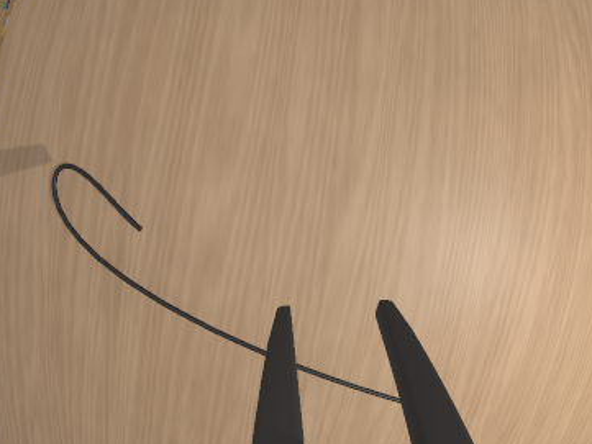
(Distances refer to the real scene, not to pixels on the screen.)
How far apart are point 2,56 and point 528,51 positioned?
1.599ft

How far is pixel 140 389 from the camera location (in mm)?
300

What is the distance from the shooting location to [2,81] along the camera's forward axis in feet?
0.842

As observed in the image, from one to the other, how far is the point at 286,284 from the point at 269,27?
20.1cm

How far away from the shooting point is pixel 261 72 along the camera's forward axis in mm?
283

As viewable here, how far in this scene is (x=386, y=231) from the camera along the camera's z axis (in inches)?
12.08

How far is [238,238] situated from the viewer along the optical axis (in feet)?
0.967

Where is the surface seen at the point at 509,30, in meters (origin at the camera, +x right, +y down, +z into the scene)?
(0.206, -0.170, 0.302)

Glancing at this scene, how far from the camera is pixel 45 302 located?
283mm

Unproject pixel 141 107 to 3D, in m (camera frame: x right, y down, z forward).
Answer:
(-0.118, -0.087, 0.275)

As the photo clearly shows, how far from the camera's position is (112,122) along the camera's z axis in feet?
0.898

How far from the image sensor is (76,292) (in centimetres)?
28.5

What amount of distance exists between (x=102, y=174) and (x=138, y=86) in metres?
0.075

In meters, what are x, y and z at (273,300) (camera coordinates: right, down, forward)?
(-0.017, 0.062, 0.303)

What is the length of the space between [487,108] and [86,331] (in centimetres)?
39.2

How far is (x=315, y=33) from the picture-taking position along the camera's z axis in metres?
0.284
